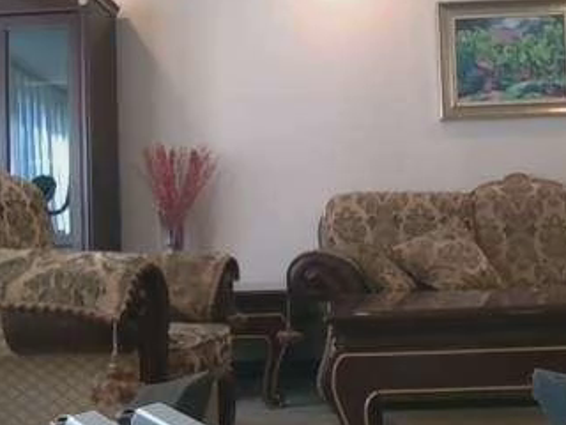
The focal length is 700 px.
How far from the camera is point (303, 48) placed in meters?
3.91

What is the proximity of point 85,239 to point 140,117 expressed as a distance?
2.830 feet

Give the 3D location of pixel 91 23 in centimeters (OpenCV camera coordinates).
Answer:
(-97.1, -96.0, 365.7)

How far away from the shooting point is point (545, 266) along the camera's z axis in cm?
333.1

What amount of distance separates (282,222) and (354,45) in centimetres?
106.0

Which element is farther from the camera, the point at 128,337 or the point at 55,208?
the point at 55,208

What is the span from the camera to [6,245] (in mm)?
2101

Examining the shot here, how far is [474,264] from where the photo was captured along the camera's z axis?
3204 mm

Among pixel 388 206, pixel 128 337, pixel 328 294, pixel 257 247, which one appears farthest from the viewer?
pixel 257 247

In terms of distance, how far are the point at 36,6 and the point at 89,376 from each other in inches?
102.80

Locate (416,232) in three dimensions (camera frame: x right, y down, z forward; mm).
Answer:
(666, 101, 3436)

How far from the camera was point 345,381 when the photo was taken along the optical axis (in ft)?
5.58

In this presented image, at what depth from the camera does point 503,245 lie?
3.39m

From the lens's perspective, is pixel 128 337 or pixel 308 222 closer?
pixel 128 337

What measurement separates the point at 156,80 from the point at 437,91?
1569mm

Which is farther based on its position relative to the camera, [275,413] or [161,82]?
[161,82]

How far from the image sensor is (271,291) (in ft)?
9.77

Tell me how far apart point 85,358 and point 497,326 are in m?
0.96

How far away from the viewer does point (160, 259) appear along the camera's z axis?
2452 mm

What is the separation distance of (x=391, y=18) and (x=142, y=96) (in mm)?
1459

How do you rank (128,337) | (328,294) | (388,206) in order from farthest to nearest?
(388,206) → (328,294) → (128,337)

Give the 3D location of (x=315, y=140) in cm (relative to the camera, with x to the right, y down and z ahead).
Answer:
(18.5, -39.4, 386.7)

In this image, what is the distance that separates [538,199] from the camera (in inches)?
135.22
